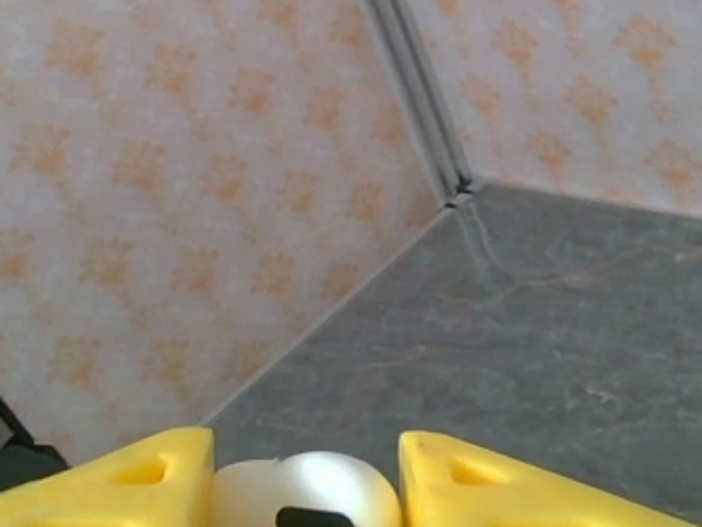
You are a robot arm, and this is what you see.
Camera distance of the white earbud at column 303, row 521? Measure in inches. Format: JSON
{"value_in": 3.5}
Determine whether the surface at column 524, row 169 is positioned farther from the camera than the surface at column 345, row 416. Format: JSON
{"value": true}
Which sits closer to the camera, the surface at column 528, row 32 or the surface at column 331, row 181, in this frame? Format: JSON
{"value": "surface at column 528, row 32"}
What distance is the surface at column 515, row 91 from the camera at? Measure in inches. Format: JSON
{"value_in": 33.7}
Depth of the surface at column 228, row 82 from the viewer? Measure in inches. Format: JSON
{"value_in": 31.8}
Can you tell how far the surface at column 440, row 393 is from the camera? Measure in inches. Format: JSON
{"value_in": 27.2}
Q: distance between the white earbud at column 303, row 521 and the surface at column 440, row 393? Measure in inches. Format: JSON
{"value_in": 24.0}
